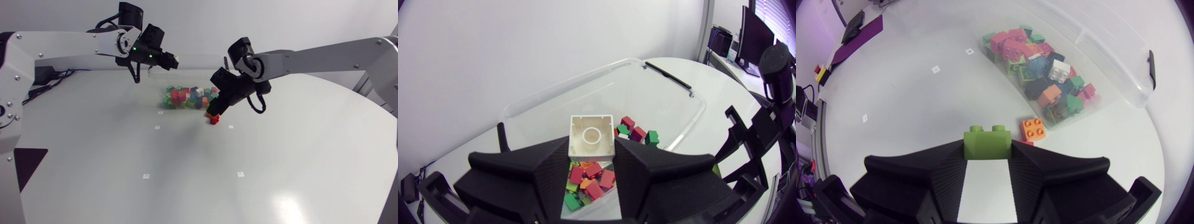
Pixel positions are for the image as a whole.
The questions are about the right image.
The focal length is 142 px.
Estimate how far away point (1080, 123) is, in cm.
22.6
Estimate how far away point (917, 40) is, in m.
0.32
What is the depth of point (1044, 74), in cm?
16.5
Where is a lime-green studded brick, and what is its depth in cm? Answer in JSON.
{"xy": [987, 141], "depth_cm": 9.0}
